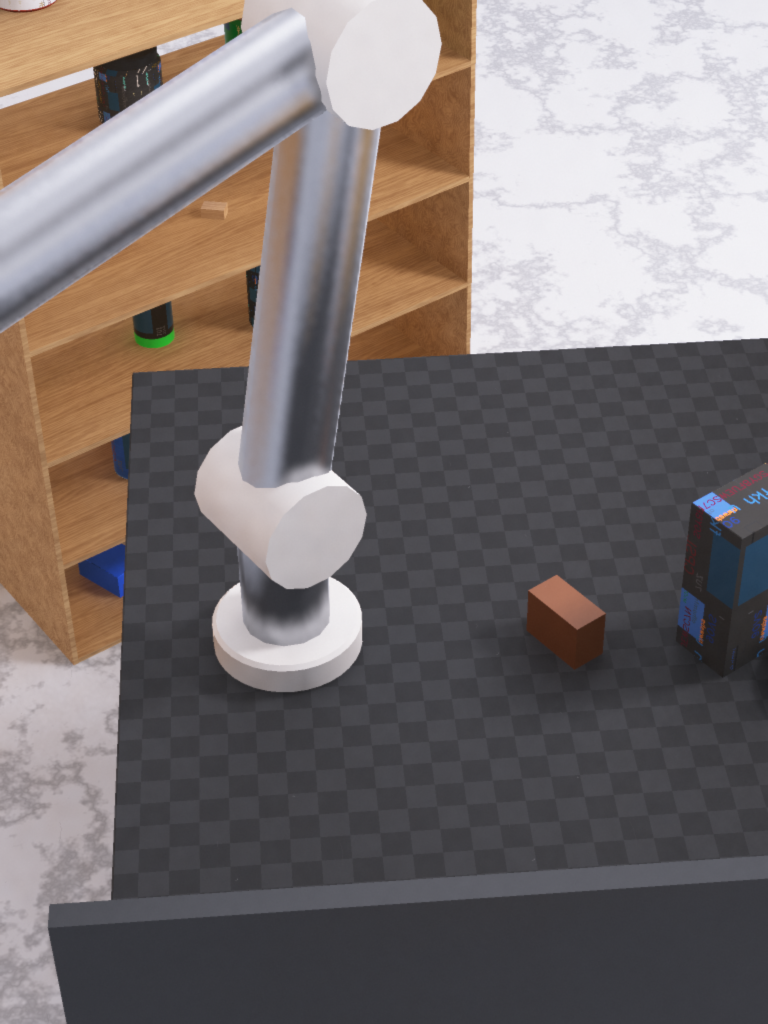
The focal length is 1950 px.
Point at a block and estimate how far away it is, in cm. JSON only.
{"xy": [565, 622], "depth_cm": 181.6}
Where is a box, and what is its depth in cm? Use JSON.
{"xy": [727, 575], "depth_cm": 175.5}
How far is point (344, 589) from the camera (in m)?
1.877
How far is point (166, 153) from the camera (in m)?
1.413
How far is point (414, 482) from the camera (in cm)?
205.6
